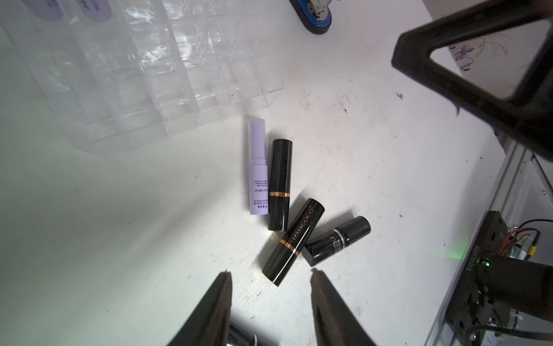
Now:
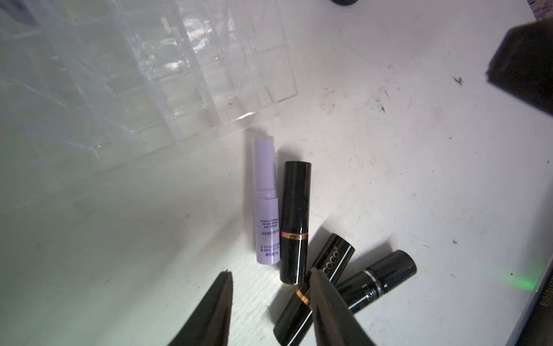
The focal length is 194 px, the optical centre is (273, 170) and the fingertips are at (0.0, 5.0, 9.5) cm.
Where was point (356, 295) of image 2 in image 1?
[325, 243]
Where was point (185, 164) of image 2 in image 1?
[196, 137]
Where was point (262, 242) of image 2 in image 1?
[255, 197]
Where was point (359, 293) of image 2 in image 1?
[328, 242]
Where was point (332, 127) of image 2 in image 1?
[308, 120]
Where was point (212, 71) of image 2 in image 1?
[221, 70]
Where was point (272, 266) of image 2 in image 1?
[262, 218]
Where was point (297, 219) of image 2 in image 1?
[283, 181]
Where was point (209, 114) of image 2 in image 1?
[217, 100]
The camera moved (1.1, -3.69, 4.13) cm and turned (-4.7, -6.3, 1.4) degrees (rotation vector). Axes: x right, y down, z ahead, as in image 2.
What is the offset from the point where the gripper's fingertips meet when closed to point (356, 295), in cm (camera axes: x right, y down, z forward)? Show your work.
In image 1: (325, 243)
Lens distortion: small
Without the rotation = (325, 243) rotated by (4.7, 6.3, -1.4) degrees = (349, 226)
Parallax in y = 226 − 295 = -69 px
Pixels from centre = 226 − 170 = 56 px
Depth = (focal length × move down − pixels from centre × move ahead) / parallax = (194 × (-3.69) − 56 × 4.13) / (-69) = (-715.86 − 231.28) / (-69) = -947.14 / (-69) = 13.7 cm
Right of the camera ≈ 5.9 cm
Down from the camera ≈ 8.3 cm
Offset = (right, down, depth) − fingertips = (5.9, 8.3, 13.7) − (0.0, 5.0, 9.5) = (5.9, 3.3, 4.2) cm
Between the fingers? no
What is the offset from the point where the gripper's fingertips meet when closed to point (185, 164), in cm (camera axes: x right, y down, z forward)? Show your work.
In image 1: (196, 137)
Lens distortion: small
Without the rotation = (196, 137) rotated by (4.7, 6.3, -1.4) degrees = (218, 123)
Parallax in y = 123 − 164 = -41 px
Pixels from centre = 123 − 170 = -47 px
Depth = (focal length × move down − pixels from centre × move ahead) / parallax = (194 × (-3.69) − (-47) × 4.13) / (-41) = (-715.86 − (-194.11)) / (-41) = -521.75 / (-41) = 12.7 cm
Right of the camera = (x − centre x) × depth / focal length = (185 − 273) × 12.7 / 194 = -5.8 cm
Down from the camera = (y − centre y) × depth / focal length = (164 − 170) × 12.7 / 194 = -0.4 cm
Offset = (right, down, depth) − fingertips = (-5.8, -0.4, 12.7) − (0.0, 5.0, 9.5) = (-5.8, -5.4, 3.2) cm
Between the fingers? no
